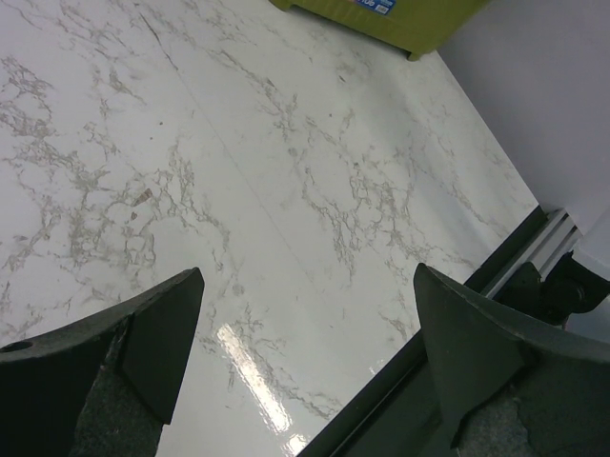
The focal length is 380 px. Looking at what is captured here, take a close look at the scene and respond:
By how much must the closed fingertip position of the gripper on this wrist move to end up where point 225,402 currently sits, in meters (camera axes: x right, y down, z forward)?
(-0.078, 0.143, 0.199)

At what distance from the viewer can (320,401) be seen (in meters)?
0.390

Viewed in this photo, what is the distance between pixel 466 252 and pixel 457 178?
131 millimetres

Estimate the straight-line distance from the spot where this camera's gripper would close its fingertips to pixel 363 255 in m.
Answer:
0.336

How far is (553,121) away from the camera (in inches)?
27.20

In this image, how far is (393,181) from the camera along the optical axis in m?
0.547

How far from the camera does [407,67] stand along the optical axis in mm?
662

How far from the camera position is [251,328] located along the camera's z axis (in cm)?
38.2

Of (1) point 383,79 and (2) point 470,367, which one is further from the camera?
(1) point 383,79

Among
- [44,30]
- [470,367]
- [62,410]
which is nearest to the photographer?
[62,410]

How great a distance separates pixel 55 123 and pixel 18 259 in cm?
13.9

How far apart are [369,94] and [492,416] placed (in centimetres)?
56.6

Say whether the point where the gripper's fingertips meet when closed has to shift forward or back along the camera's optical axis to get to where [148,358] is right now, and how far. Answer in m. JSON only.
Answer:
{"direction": "back", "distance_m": 0.048}

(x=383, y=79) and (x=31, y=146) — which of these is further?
(x=383, y=79)

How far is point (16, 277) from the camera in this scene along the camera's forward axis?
1.008ft

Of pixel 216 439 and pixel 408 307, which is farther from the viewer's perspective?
pixel 408 307

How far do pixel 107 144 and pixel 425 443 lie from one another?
477 mm

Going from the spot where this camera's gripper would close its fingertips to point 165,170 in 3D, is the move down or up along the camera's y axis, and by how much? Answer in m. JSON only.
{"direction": "up", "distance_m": 0.082}

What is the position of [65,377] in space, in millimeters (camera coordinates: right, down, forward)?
(-45, 27, 67)

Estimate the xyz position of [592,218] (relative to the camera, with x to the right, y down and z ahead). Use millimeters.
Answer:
(549, -22, 719)

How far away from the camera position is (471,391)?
98 mm

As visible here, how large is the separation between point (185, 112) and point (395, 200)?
0.301 meters

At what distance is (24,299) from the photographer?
305 mm

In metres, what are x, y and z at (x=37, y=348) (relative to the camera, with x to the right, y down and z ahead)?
(-0.053, 0.023, 0.071)

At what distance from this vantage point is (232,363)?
0.362 meters

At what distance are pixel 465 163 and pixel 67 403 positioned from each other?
0.672 m

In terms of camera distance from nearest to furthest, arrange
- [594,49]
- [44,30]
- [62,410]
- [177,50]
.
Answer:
[62,410], [44,30], [177,50], [594,49]
